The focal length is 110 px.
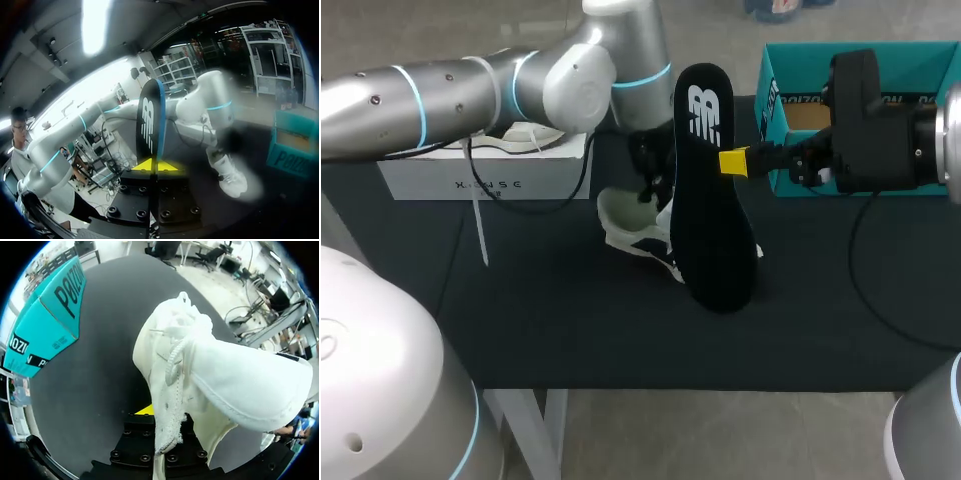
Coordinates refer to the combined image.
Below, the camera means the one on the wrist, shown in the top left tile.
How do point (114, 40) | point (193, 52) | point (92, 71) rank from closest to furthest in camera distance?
point (193, 52) < point (114, 40) < point (92, 71)

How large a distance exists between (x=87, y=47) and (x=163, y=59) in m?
3.075

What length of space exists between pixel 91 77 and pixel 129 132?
11.962ft

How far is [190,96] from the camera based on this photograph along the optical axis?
12.59 inches

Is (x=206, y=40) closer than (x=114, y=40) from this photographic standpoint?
Yes

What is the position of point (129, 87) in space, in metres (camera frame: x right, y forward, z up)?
(-1.142, 4.312, 1.419)

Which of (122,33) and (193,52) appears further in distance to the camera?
(122,33)

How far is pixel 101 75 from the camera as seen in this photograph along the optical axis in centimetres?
366.3

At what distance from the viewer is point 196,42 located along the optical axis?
2561 mm

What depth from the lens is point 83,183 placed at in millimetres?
1749

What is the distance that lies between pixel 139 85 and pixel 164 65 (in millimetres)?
1402

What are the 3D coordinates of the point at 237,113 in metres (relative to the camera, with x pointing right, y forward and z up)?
(1.716, 1.733, 0.144)

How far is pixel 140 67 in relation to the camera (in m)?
4.522

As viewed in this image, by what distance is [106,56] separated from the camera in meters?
3.597

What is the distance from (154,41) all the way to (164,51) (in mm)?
765

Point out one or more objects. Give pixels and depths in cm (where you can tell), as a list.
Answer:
- shoe [232,176]: 29.0 cm
- insole [149,124]

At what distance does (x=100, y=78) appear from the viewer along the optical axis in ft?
11.948

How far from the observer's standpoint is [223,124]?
0.290 metres
